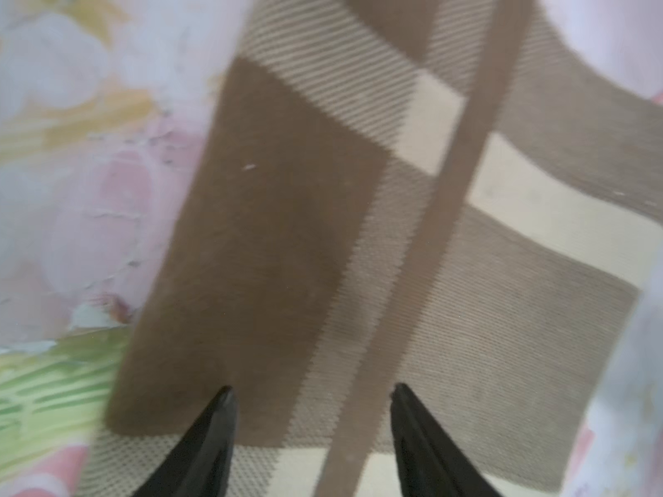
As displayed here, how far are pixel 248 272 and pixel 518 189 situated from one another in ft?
0.415

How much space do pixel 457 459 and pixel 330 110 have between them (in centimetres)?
10.6

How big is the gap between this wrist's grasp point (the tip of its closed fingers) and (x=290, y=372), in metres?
0.028

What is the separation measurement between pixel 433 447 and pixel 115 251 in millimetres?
116

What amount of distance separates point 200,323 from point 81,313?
41mm

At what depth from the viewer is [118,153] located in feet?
0.303

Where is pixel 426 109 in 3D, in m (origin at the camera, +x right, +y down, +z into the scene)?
(0.037, -0.052, 0.112)

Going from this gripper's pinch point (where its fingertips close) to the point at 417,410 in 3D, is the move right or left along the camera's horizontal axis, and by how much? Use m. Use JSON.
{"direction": "right", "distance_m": 0.030}

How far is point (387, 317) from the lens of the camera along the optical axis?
0.132 meters

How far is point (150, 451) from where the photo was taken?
0.348 feet

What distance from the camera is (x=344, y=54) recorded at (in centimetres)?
10.2

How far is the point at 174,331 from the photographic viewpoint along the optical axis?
0.104 meters

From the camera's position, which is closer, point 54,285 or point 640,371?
point 54,285

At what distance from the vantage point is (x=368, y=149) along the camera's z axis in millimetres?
110

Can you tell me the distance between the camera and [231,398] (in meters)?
0.092

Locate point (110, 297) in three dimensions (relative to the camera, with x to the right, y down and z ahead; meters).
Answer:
(-0.082, 0.017, 0.099)

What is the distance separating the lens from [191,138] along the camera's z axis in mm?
100

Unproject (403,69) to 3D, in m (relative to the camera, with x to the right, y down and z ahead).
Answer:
(0.027, -0.063, 0.106)

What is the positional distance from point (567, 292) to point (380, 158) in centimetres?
12.7

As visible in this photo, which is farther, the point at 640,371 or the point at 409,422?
the point at 640,371

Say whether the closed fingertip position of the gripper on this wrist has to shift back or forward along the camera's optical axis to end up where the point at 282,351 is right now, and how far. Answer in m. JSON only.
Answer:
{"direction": "forward", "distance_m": 0.022}

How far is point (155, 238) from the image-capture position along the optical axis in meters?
0.101

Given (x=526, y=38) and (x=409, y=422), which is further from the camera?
(x=526, y=38)

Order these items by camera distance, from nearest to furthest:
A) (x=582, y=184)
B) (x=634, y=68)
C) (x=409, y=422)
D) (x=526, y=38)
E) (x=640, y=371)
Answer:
(x=409, y=422)
(x=526, y=38)
(x=582, y=184)
(x=634, y=68)
(x=640, y=371)

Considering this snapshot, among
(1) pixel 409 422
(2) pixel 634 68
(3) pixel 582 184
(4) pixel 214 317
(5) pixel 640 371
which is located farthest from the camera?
(5) pixel 640 371

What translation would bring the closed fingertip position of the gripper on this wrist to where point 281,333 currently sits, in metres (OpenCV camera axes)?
(-0.016, -0.015, 0.021)

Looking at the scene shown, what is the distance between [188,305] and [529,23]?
7.38 inches
